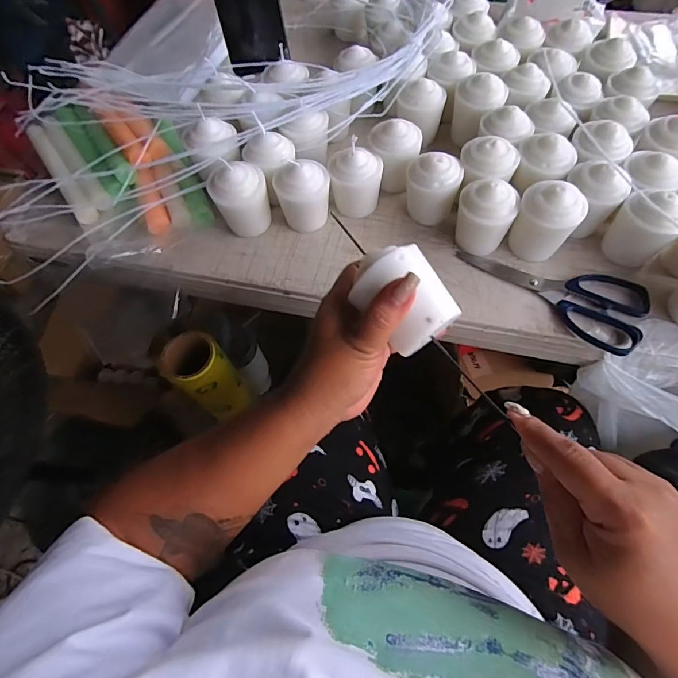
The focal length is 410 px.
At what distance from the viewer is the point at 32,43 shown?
1.280 metres

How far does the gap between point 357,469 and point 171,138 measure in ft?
1.515

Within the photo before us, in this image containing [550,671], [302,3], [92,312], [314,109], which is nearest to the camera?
[550,671]

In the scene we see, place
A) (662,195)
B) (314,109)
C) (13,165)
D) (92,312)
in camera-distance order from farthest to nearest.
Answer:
(13,165), (92,312), (314,109), (662,195)

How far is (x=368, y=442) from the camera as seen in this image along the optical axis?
1.808 feet

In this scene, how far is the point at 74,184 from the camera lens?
494 millimetres

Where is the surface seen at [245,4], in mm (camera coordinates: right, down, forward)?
(-112, -402, 492)

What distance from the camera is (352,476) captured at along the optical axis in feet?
1.635

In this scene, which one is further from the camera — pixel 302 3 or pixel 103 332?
pixel 103 332

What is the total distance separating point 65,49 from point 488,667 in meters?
1.810

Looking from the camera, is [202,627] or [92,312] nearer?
[202,627]

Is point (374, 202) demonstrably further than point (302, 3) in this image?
No

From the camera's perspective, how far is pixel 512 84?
47.6cm

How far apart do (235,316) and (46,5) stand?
3.905 feet

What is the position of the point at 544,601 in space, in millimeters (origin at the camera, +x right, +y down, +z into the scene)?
(193, 246, 387)

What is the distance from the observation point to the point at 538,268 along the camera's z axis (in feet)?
1.404

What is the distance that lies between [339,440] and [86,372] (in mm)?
868

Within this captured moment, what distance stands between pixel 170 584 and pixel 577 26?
0.710m

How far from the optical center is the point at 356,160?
0.420m

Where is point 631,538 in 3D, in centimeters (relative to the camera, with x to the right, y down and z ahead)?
(13.9, 9.4, 19.5)

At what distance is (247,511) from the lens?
0.301m

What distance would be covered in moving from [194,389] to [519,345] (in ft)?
1.755

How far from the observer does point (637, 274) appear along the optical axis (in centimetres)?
42.1
